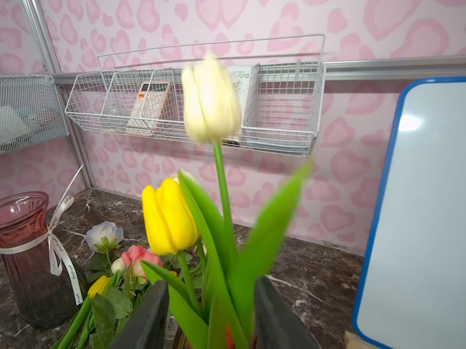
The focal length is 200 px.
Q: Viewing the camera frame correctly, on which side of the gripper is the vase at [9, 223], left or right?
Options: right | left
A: left
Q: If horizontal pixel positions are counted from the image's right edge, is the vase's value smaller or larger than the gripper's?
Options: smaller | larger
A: larger
